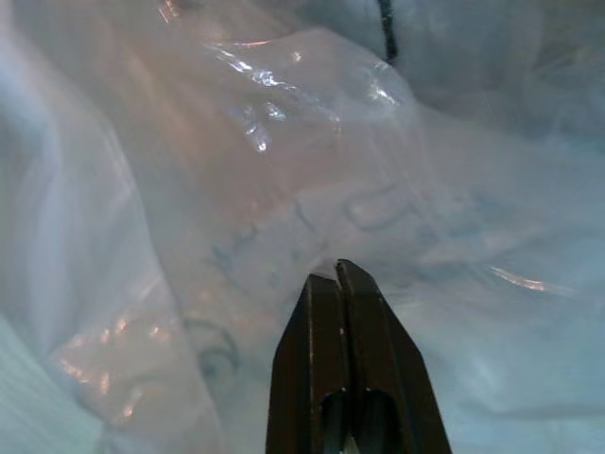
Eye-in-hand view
Could you check if the surface at (290, 124) is closer to the camera than 7 cm? Write 1 for yes and 0 for no. -> 0
How far from the camera would you say the surface at (307, 395) is? Tell me briefly. -> 6.3 cm or so.
Does the surface at (342, 281) fall at a range of less than 6 cm from the camera? Write 1 for yes and 0 for no. -> 0
From the camera, how far is the surface at (408, 370)? Tell me briefly. -> 7.0 cm, roughly.
Please tell me the depth of the surface at (388, 325) as seen from the camera. Tell me briefly. -> Roughly 7.6 cm.
